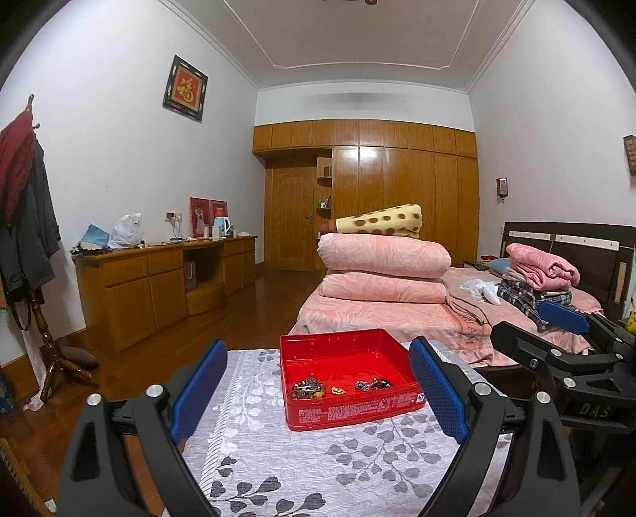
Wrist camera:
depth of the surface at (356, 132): 3.227 m
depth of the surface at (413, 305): 1.093 m
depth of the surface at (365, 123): 3.176 m
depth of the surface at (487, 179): 2.731 m
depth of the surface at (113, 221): 1.373 m
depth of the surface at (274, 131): 3.447 m
